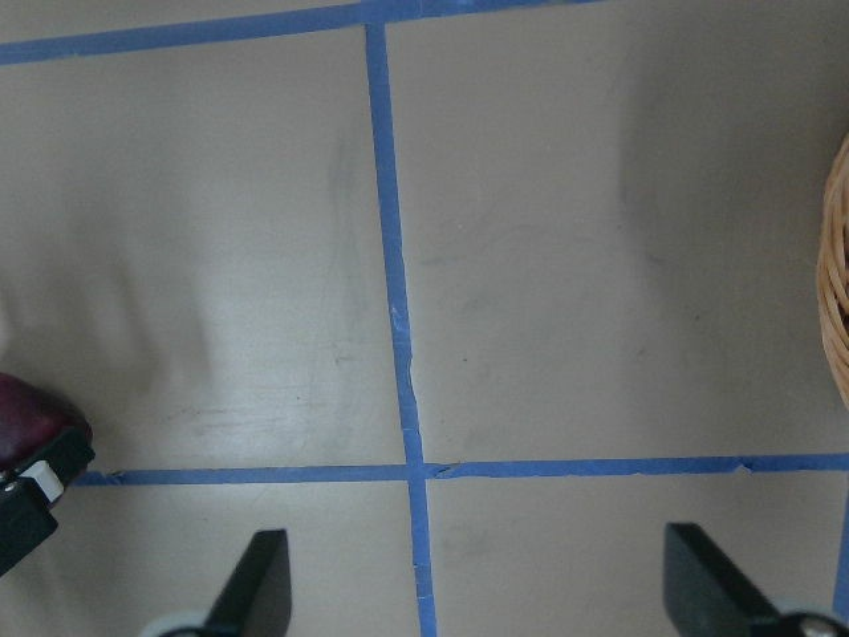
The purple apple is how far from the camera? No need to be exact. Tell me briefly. Maybe 0.34 m.
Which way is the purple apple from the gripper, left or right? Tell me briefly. Left!
